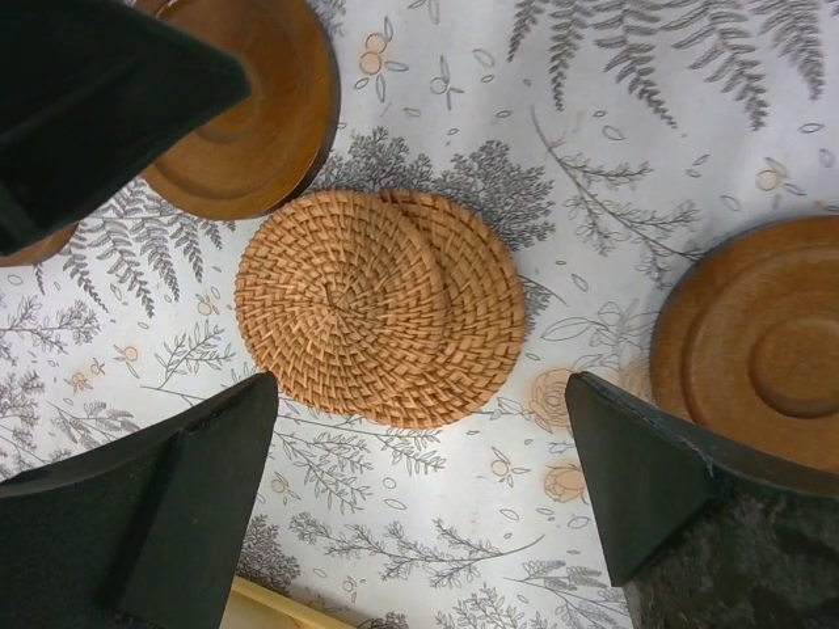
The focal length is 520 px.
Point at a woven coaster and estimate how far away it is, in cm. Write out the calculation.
Pixel: (342, 298)
Endpoints: (264, 223), (417, 375)
Size in the image = sqrt((417 - 264)^2 + (375 - 223)^2) = 216 px
Actual size ≈ 9.5 cm
Distance from the camera = focal length * actual size / size in the image = 520 * 9.5 / 216 = 22.9 cm
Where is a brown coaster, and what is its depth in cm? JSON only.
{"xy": [743, 361], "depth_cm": 19.3}
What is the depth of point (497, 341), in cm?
21.8
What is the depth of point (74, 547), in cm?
6.4
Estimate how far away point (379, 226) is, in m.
0.214
